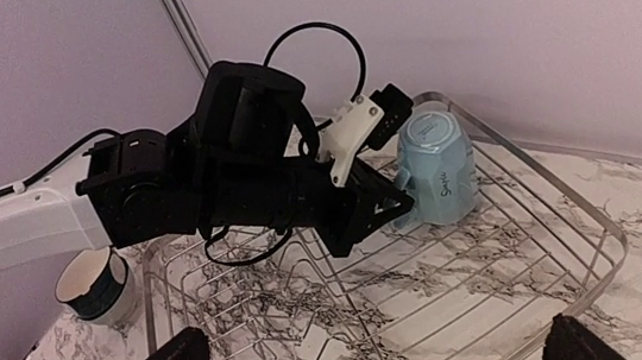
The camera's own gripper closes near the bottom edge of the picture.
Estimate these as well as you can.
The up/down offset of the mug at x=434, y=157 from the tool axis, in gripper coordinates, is 9.7 cm down.
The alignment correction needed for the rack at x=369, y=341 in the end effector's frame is 0.2 cm left and 26.1 cm down.
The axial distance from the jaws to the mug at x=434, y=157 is 29.0 cm.
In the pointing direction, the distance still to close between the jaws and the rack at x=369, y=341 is 19.8 cm.
